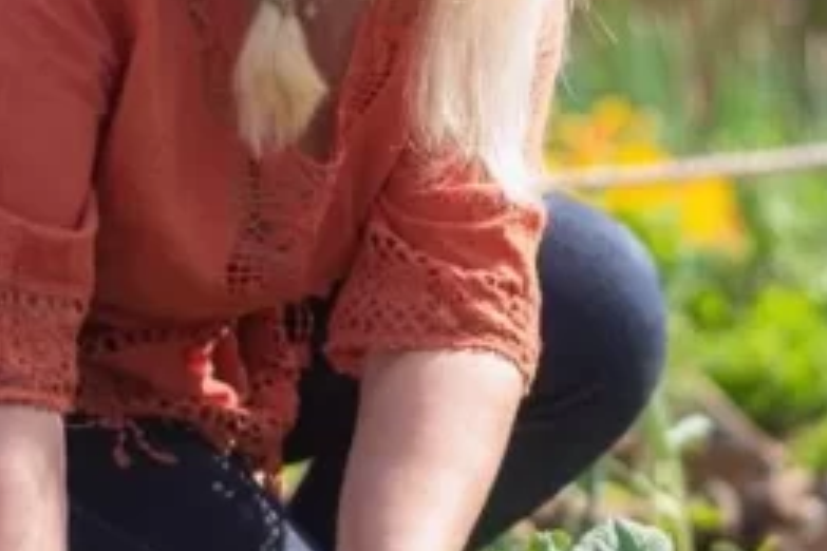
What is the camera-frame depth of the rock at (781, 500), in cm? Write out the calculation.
Edges: (745, 507), (826, 507)
Actual span parallel to the image plane ≈ 11.5 cm
Apparent span = 826 - 745 = 81 px
Focal length ≈ 3030 px
Distance = focal length × actual span / apparent span = 3030 × 11.5 / 81 = 430.2 cm
